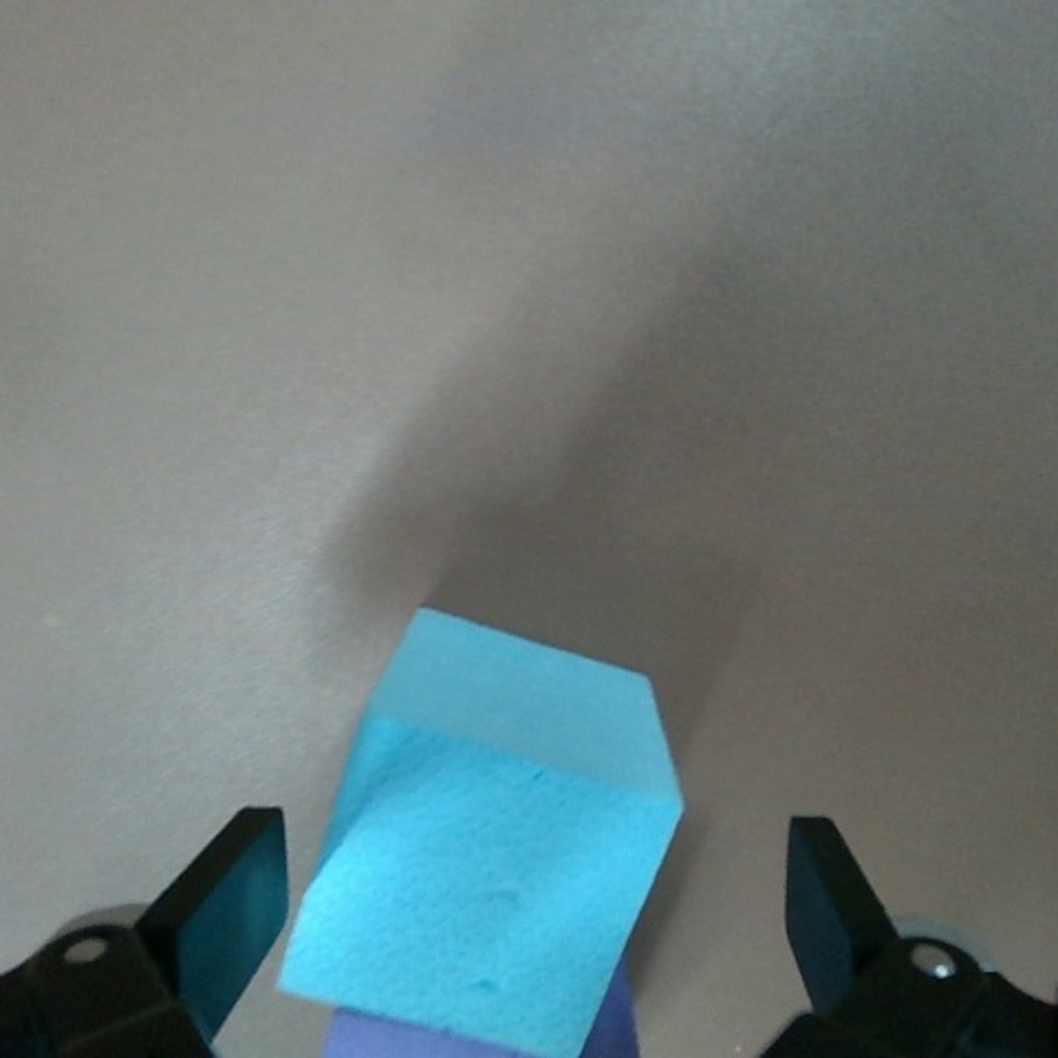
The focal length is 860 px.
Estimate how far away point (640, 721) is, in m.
0.184
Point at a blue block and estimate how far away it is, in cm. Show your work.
Position in the image: (508, 810)
Edges: (341, 792), (647, 893)
Size in the image = sqrt((647 - 341)^2 + (893 - 792)^2) = 322 px
Real size ≈ 5.8 cm
Depth = focal length * real size / size in the image = 860 * 5.8 / 322 = 15.5 cm
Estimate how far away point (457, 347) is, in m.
0.193
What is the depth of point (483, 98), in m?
0.182
